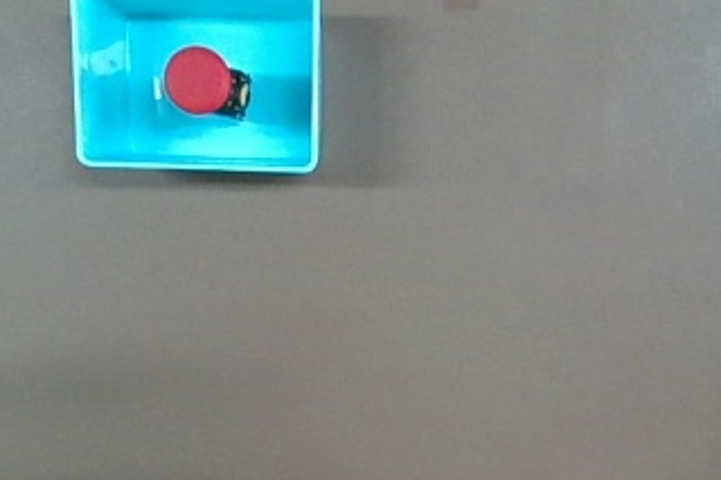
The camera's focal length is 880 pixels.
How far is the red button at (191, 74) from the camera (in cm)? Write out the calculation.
True size ≈ 4.0 cm
Edges: (173, 56), (222, 105)
Apparent size = √((222 - 173)² + (105 - 56)²) = 69 px
Depth = focal length · true size / apparent size = 880 · 4.0 / 69 = 51.0 cm
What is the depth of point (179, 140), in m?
0.594
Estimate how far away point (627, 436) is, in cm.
63.4
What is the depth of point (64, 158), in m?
0.590
